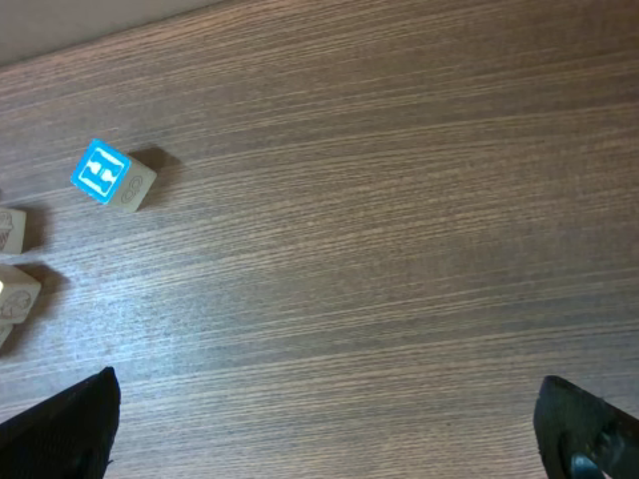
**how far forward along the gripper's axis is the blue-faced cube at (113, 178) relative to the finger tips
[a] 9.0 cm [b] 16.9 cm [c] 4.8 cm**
b

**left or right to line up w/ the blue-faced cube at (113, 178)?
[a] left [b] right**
a

